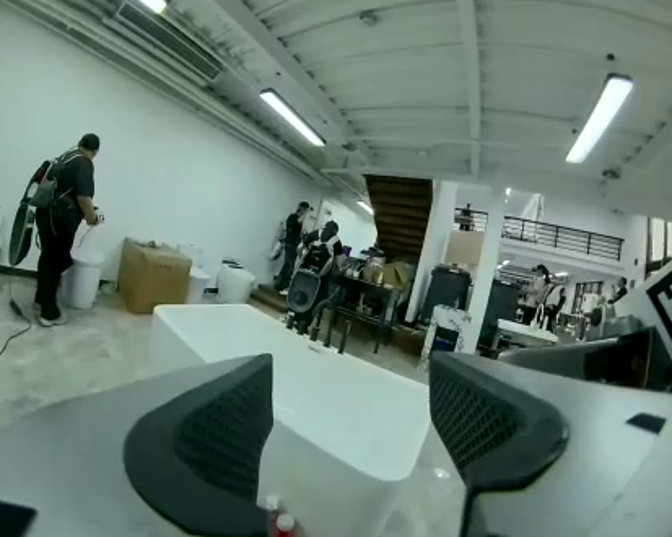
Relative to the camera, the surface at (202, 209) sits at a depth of 128.7 inches.
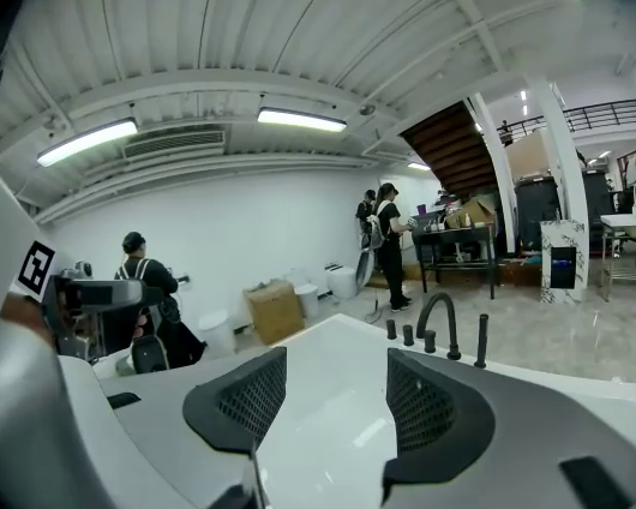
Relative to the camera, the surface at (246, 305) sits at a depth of 108.5 inches.
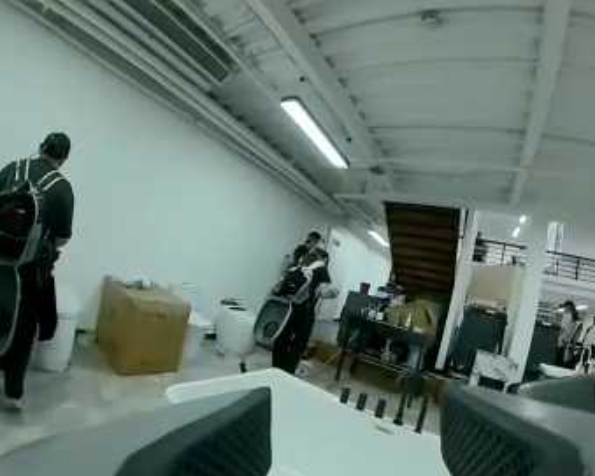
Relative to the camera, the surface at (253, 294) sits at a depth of 157.9 inches.
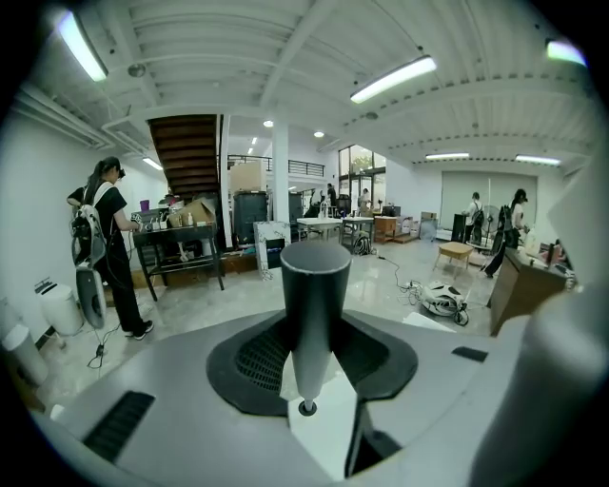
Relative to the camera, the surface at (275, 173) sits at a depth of 86.0 inches.
